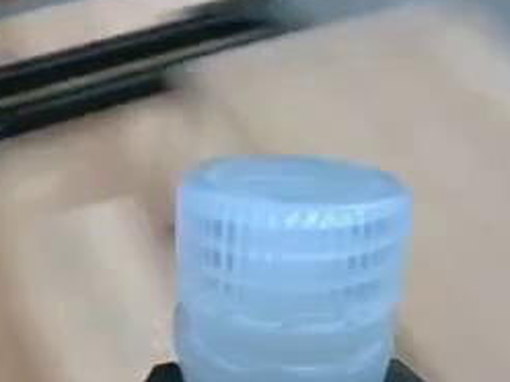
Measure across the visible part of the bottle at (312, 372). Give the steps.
Physical span ~ 2.8 cm
Opposite edges: (182, 367), (384, 376)
Span in the image = sqrt((384 - 182)**2 + (376 - 367)**2) = 202 px
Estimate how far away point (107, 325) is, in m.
0.462
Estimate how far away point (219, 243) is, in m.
0.084
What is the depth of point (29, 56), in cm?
64.9
